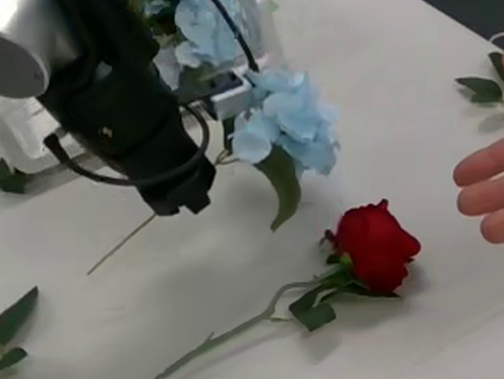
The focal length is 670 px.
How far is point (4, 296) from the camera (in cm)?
69.5
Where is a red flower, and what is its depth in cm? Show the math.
Pixel: (379, 252)
Edge pixels: (349, 210), (404, 280)
Apparent size = √((404 - 349)² + (280 - 210)²) = 89 px
Actual size ≈ 7.9 cm
Distance from the camera = focal length × actual size / apparent size = 670 × 7.9 / 89 = 59.5 cm
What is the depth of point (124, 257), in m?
0.703
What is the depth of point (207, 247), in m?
0.690
